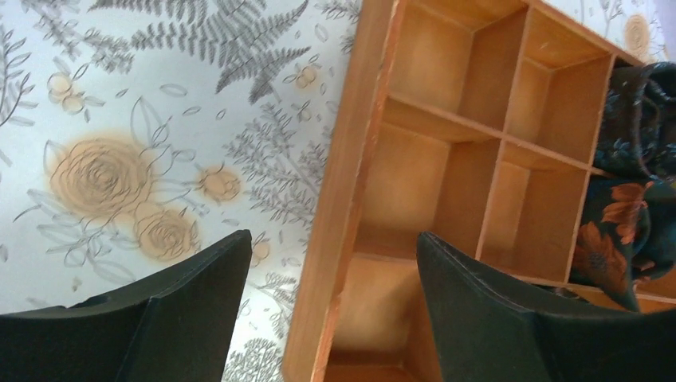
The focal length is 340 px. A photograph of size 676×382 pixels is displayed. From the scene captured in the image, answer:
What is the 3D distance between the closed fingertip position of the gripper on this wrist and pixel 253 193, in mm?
73

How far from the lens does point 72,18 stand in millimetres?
163

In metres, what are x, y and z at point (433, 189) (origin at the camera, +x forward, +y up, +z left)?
(0.243, 0.004, -0.066)

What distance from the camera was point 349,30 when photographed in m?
0.217

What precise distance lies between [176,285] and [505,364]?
0.079 metres

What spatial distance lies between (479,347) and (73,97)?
0.203m

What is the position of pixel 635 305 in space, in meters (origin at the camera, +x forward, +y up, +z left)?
(0.218, -0.071, -0.191)

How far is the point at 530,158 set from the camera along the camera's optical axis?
0.789ft

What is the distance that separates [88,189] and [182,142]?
0.051 metres

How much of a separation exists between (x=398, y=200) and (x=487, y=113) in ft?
0.264

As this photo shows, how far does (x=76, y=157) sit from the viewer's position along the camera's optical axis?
0.168m

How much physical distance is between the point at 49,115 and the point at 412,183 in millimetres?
206

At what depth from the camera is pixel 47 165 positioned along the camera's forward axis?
0.538ft

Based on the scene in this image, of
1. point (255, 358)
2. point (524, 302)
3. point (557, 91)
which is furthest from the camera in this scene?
point (557, 91)

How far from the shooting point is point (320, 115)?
21.4 cm

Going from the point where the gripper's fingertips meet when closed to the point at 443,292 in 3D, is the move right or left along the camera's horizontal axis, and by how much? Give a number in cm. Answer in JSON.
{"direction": "right", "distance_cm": 3.6}

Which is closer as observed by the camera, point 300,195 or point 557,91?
point 300,195

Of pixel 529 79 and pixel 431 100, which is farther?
pixel 529 79

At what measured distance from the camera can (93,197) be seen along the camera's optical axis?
0.563 feet

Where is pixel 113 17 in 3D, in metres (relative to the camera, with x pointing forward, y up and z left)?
(0.170, 0.089, 0.113)

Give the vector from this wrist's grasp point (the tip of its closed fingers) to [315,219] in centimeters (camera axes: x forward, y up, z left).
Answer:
(6.3, 0.3, 1.3)

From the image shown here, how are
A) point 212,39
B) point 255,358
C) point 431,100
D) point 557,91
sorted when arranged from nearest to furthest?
1. point 212,39
2. point 255,358
3. point 431,100
4. point 557,91

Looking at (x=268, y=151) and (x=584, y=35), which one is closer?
(x=268, y=151)

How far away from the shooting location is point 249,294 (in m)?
0.204

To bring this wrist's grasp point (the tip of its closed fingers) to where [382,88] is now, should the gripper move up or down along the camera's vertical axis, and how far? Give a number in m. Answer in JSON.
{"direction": "up", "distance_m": 0.072}

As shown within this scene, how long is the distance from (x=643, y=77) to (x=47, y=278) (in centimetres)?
36.6

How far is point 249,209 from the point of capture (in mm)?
201
